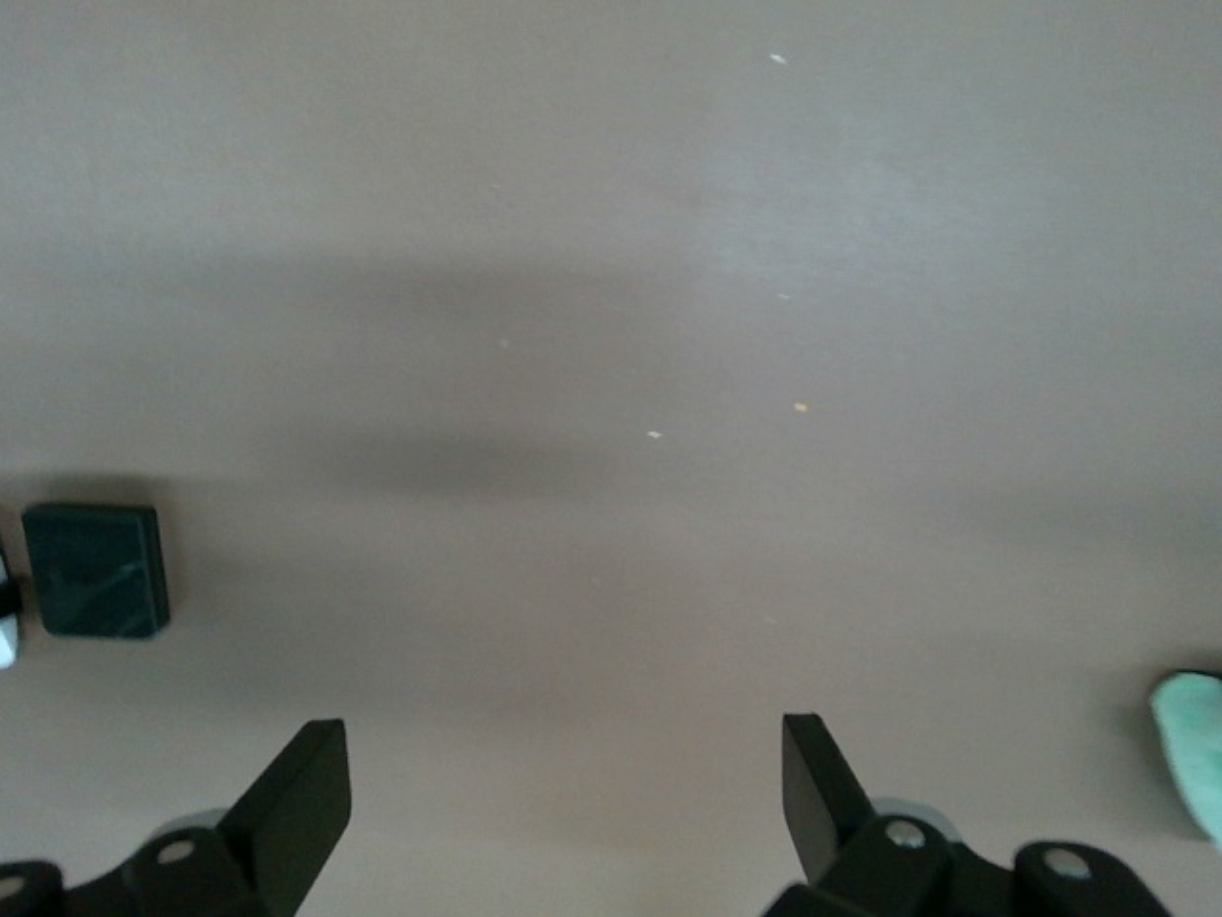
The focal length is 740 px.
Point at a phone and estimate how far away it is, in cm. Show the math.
Position in the image: (94, 568)
Edge pixels: (33, 571), (163, 571)
Size in the image = 163 - 33 = 130 px
Real size: about 7.6 cm
Depth = focal length * real size / size in the image = 740 * 7.6 / 130 = 43.3 cm
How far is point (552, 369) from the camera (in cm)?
41.0
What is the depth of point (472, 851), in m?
0.50
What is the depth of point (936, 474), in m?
0.42
